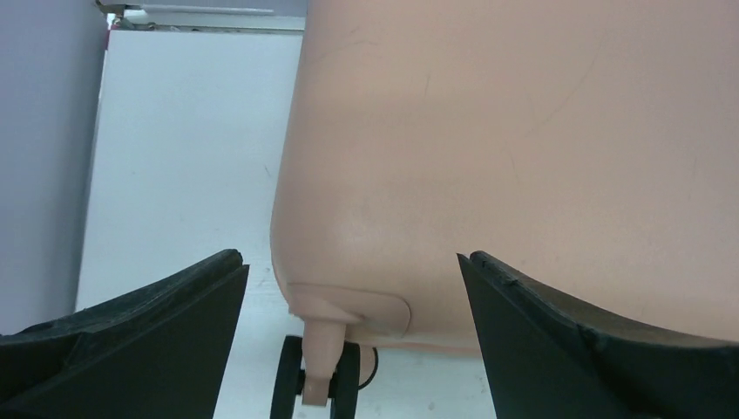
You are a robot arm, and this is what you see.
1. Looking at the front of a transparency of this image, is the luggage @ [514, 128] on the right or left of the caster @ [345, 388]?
right
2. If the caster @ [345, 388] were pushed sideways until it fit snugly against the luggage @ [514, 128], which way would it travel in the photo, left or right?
right
